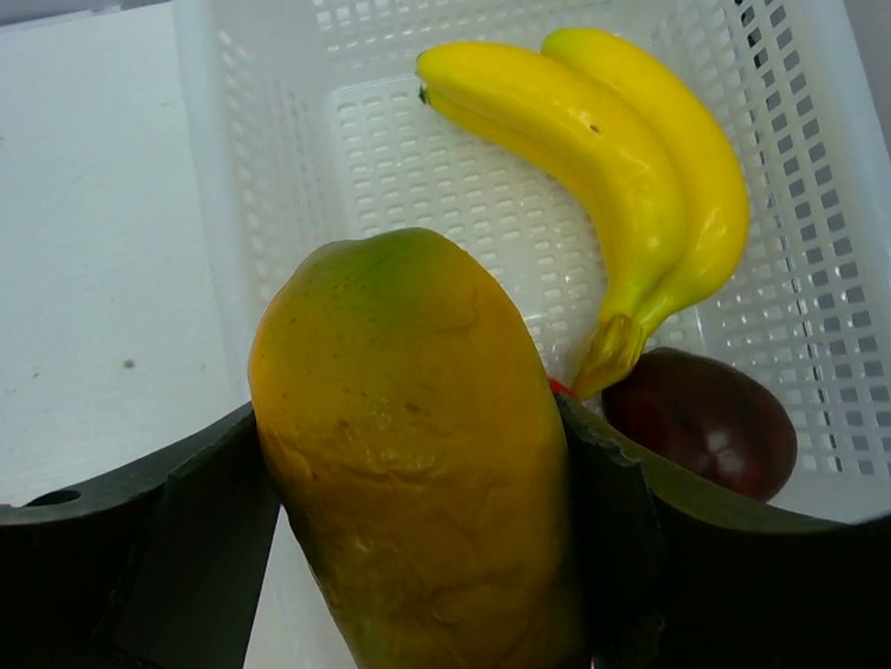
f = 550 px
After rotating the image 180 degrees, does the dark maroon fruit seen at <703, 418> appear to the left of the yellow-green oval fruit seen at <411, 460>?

yes

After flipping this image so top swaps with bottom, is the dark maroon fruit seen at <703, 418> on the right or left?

right

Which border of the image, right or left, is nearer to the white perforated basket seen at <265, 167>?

left

